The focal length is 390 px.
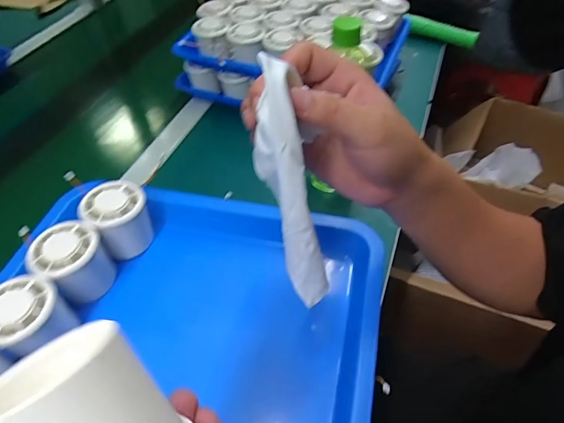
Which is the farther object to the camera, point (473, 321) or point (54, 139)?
point (54, 139)

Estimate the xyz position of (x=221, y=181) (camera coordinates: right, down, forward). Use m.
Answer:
(-0.093, -0.047, 0.614)

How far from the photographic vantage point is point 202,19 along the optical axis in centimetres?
62.0

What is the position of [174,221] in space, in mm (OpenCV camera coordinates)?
(-110, 10, 406)

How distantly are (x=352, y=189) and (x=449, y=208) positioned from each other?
0.08 m

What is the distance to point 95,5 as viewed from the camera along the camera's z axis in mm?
909

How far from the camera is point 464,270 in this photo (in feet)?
1.10

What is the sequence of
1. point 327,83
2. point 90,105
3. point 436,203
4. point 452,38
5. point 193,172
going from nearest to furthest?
1. point 327,83
2. point 436,203
3. point 193,172
4. point 452,38
5. point 90,105

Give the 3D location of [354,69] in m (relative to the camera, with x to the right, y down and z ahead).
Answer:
(0.048, -0.093, 0.260)

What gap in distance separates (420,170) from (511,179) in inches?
33.46

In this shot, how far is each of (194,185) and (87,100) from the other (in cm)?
64.5

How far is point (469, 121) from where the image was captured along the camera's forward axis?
124.7 cm

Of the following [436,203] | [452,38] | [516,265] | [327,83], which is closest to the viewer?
[327,83]

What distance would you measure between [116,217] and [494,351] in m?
0.69

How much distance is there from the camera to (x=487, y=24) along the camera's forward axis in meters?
1.19

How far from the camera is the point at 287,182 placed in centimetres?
22.9

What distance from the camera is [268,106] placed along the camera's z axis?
0.22 metres

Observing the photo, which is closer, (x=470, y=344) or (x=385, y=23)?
(x=385, y=23)

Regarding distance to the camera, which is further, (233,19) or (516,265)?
(233,19)

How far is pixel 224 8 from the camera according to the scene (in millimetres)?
635

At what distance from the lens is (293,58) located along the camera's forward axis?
0.24 metres

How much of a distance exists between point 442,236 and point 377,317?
8.4cm

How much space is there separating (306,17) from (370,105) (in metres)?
0.44
